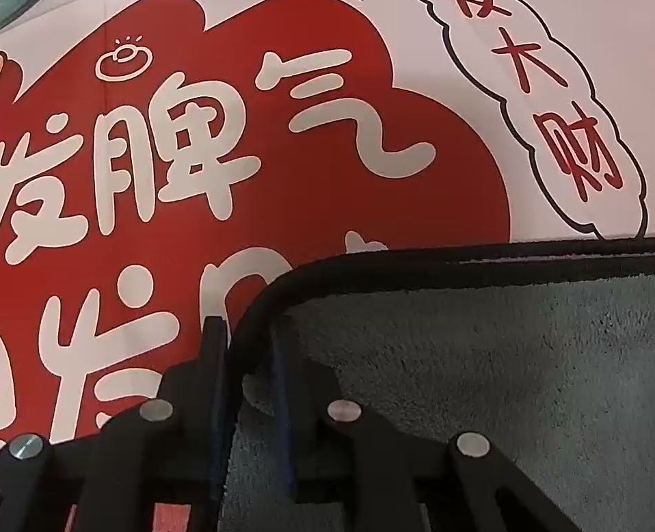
Q: Find out if the spot at 485,232 is farther than 7.7 centimetres from the camera
A. Yes
B. No
A: A. Yes
Q: Give me the range from the camera to the spot at 88,65.
A. 81.8 centimetres
B. 29.9 centimetres
C. 49.4 centimetres
D. 18.0 centimetres
A: D. 18.0 centimetres
Q: From where the camera is, is the spot at 517,156 the more distant one compared to the spot at 41,261?
A. Yes
B. No
A: A. Yes
Q: What's the distance from my viewpoint to the spot at 403,275?
A. 14.1 centimetres
B. 9.9 centimetres
A: A. 14.1 centimetres
Q: What is the depth value of the spot at 291,21?
A. 19.2 centimetres
B. 10.0 centimetres
A: A. 19.2 centimetres
Q: How far off is the spot at 25,245 from whoever took this picture?
A. 31.3 centimetres
B. 66.6 centimetres
C. 14.7 centimetres
A: C. 14.7 centimetres
Q: Distance of the spot at 517,156 relative to the spot at 41,261?
A. 21.0 centimetres
B. 87.5 centimetres
C. 42.9 centimetres
A: A. 21.0 centimetres
